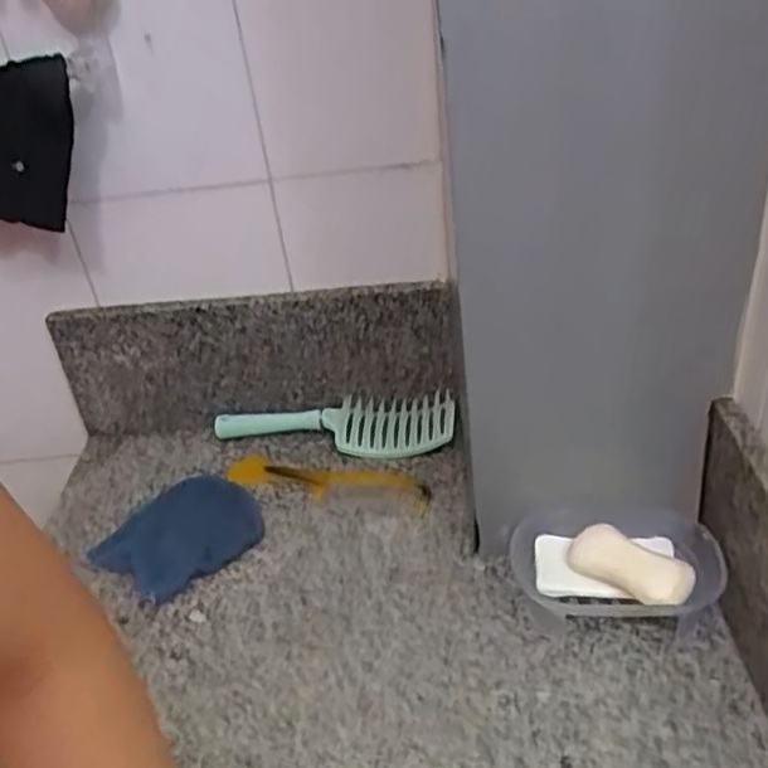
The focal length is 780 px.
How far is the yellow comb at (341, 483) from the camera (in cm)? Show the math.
Edge pixels: (227, 467), (431, 494)
Actual size across the view ≈ 20.5 cm
Apparent size = √((431 - 227)² + (494 - 467)²) = 206 px
Depth = focal length · actual size / apparent size = 780 · 20.5 / 206 = 77.6 cm
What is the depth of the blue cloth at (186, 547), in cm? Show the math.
Edge pixels: (115, 573), (247, 490)
Actual size across the view ≈ 14.4 cm
Apparent size = √((247 - 115)² + (573 - 490)²) = 156 px
Depth = focal length · actual size / apparent size = 780 · 14.4 / 156 = 72.0 cm
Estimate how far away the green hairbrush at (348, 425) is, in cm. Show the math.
Edge pixels: (215, 435), (455, 423)
Actual size across the view ≈ 25.2 cm
Apparent size = √((455 - 215)² + (435 - 423)²) = 240 px
Depth = focal length · actual size / apparent size = 780 · 25.2 / 240 = 81.9 cm
